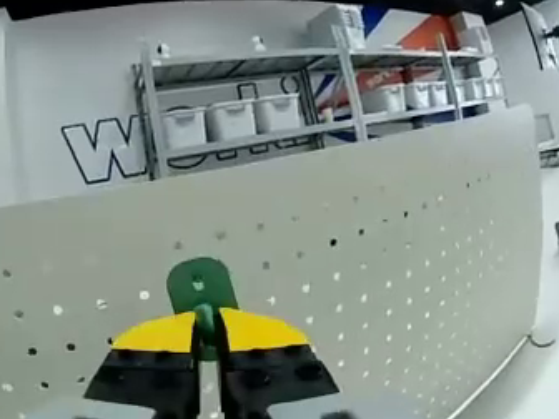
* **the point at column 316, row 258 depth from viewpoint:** 24.0 centimeters
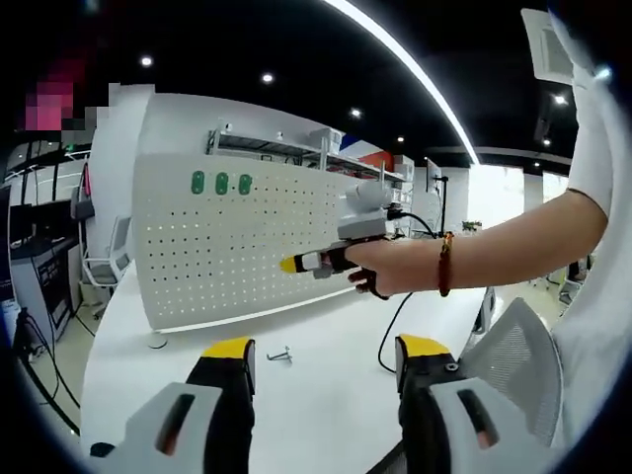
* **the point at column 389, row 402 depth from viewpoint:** 23.8 centimeters
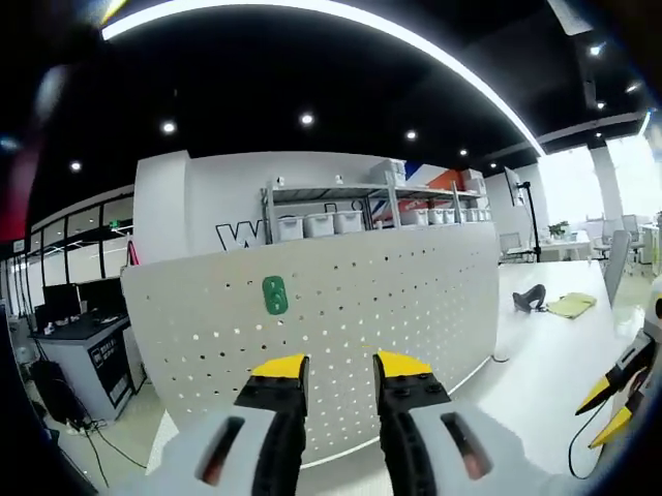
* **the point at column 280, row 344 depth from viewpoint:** 23.7 centimeters
